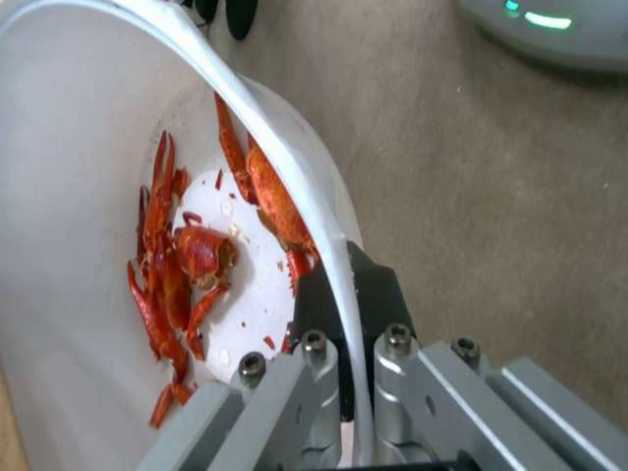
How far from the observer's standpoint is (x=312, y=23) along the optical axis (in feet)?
3.170

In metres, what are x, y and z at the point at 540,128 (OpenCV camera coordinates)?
(0.448, -0.159, 0.630)

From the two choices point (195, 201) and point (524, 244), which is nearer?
point (195, 201)

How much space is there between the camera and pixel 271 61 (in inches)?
42.36

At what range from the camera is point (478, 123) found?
69.7 centimetres

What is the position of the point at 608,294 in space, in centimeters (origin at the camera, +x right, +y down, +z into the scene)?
(52.5, 7.9, 56.9)

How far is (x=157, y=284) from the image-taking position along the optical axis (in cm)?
21.1

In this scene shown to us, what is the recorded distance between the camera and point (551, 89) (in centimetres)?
61.9

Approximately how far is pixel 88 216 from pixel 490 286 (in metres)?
0.713

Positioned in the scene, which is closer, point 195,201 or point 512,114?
point 195,201

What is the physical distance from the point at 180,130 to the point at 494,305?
688mm

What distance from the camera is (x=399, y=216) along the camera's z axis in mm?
808

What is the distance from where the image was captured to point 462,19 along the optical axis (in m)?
0.713

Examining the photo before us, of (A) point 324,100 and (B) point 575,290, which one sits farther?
(A) point 324,100

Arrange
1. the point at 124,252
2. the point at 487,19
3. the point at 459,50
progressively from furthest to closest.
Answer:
the point at 459,50 → the point at 487,19 → the point at 124,252

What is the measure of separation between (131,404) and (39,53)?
0.163 m

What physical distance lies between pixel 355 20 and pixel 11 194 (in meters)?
0.869

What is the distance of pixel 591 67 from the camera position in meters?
0.520

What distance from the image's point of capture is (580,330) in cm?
59.1

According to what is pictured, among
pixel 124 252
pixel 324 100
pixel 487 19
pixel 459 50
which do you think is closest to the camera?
pixel 124 252

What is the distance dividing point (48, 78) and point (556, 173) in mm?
755

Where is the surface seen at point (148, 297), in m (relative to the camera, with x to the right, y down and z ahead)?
(-0.112, 0.031, 0.214)

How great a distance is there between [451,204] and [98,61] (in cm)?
70.8
